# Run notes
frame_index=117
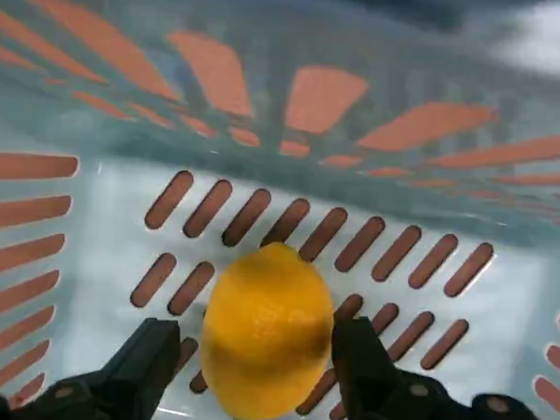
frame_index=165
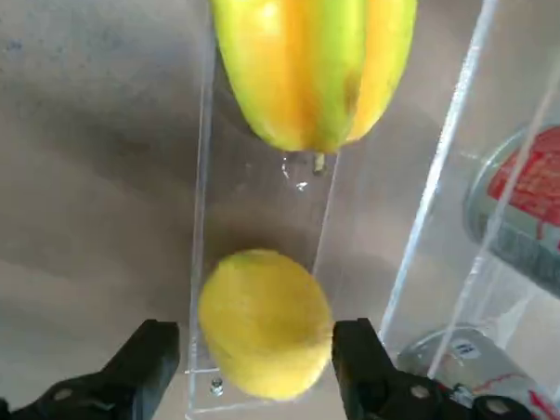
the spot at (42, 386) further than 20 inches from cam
no
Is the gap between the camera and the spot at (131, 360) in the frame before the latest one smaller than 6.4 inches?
yes
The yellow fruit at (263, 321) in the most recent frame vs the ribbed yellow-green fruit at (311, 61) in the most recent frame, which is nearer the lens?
the ribbed yellow-green fruit
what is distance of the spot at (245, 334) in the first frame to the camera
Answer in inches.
5.9 inches
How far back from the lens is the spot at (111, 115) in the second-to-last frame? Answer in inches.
6.4 inches
